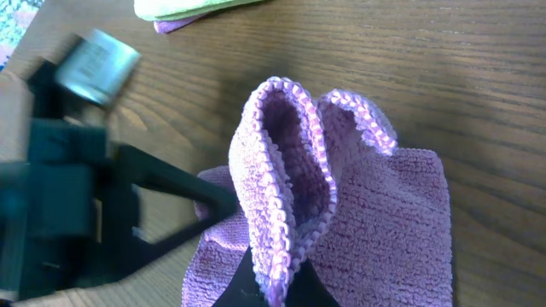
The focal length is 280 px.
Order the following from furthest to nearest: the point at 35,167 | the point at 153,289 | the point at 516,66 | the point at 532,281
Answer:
1. the point at 153,289
2. the point at 516,66
3. the point at 532,281
4. the point at 35,167

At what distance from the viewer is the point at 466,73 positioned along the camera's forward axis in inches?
6.65

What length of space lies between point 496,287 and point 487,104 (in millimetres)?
98

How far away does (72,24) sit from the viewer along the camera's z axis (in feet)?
1.56

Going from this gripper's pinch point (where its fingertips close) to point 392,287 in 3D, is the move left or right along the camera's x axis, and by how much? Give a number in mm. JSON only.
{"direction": "right", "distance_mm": 63}

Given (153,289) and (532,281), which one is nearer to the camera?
(532,281)

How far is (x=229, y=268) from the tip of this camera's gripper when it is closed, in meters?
0.10

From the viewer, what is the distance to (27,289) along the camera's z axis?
0.283ft

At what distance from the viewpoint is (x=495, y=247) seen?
5.41 inches

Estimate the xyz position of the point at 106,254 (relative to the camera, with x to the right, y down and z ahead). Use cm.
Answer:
(-7.0, 4.4, 11.7)

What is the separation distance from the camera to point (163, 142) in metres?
0.27

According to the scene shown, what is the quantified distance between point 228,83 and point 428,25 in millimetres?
165

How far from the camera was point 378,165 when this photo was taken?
16.1 centimetres

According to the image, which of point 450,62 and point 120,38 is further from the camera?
point 120,38

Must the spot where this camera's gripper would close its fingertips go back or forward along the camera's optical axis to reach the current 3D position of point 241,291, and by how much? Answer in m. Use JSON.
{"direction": "back", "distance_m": 0.033}

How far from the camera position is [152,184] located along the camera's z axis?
0.15m

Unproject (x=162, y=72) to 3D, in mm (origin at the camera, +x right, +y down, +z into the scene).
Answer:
(-121, -89, 310)

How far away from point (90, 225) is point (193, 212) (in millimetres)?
122

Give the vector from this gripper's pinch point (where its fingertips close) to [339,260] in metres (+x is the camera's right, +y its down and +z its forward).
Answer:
(0.038, 0.024, 0.055)

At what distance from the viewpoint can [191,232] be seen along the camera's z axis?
153 millimetres

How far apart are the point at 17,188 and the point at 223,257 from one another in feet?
0.40

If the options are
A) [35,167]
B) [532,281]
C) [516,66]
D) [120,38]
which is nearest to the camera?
[35,167]

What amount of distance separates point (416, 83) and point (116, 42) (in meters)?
0.19

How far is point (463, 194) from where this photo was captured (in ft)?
0.49

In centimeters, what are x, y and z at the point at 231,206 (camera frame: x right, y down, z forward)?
(-2.4, 3.4, 17.4)

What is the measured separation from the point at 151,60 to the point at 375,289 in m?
0.32
